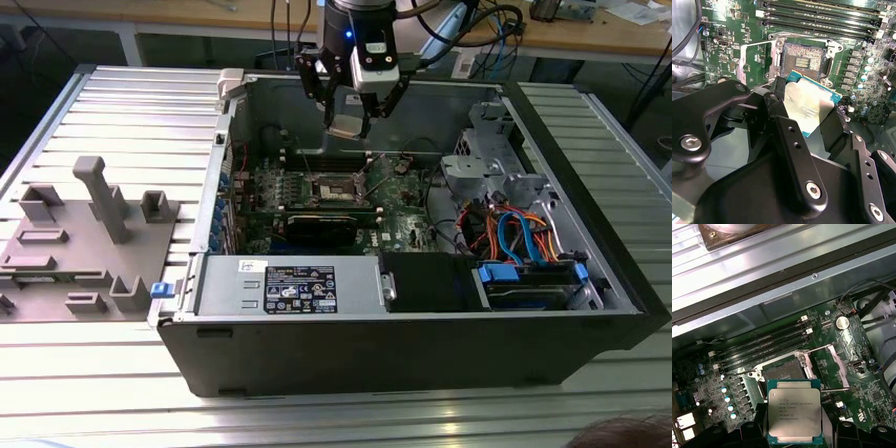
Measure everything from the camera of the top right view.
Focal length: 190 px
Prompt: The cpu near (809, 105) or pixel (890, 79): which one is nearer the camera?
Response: Closer: the cpu near (809, 105)

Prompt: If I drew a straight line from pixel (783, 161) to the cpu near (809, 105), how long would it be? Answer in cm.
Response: Estimated: 7.5 cm.

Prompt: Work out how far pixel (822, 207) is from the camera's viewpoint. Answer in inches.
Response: Roughly 2.4 in from the viewpoint.

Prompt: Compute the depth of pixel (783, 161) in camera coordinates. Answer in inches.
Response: It's 2.9 in away.

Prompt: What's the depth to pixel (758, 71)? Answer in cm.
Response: Close to 27.7 cm.

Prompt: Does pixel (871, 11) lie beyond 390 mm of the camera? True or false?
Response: False.

